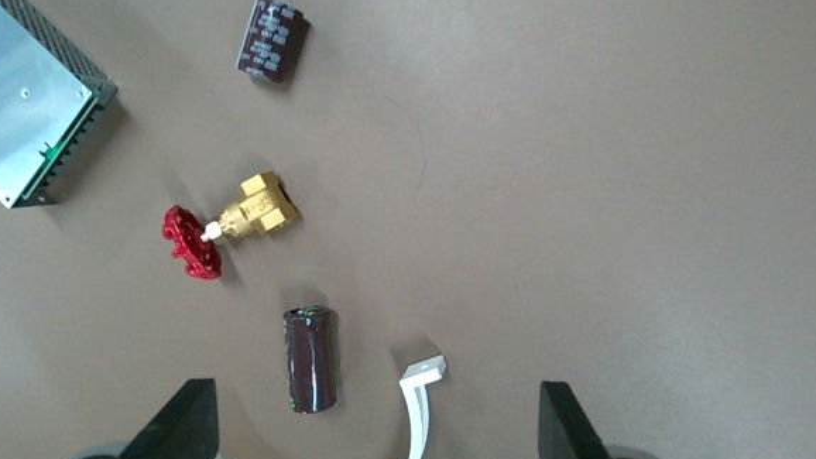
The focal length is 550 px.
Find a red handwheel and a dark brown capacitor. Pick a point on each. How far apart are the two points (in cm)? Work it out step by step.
Red handwheel: at (191, 245), depth ≈ 33.1 cm
Dark brown capacitor: at (311, 356), depth ≈ 33.9 cm
Difference in the image plane ≈ 10.0 cm
Depth difference = 33.9 - 33.1 = 0.8 cm
Total distance = √(difference in the image plane² + depth difference²) = √(10.0² + 0.8²) = 10.0 cm
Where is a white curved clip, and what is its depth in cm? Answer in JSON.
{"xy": [418, 428], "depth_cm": 33.1}
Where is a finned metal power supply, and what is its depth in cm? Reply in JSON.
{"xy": [20, 99], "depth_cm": 34.2}
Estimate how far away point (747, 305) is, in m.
0.321
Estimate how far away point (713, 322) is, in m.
0.325
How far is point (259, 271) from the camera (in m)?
0.367
